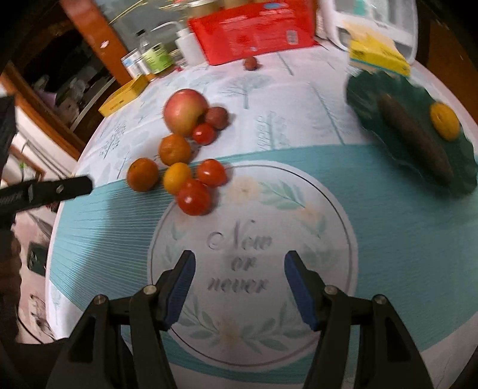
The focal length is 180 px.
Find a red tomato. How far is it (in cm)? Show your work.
Position in the image: (211, 172)
Edge pixels: (197, 175), (225, 170)
Size in pixels = √((225 − 197)² + (175 − 170)²) = 28 px
Actual size ≈ 2.8 cm
Depth = focal length × actual size ÷ size in pixels = 180 × 2.8 ÷ 28 = 18.0 cm
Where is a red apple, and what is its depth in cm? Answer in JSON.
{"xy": [185, 107], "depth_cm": 19.2}
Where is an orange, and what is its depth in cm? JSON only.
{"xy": [175, 149], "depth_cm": 19.5}
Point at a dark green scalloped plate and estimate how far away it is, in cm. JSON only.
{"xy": [366, 87], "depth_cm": 17.9}
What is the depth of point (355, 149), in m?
0.164
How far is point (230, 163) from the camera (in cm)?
20.0
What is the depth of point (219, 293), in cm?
14.4
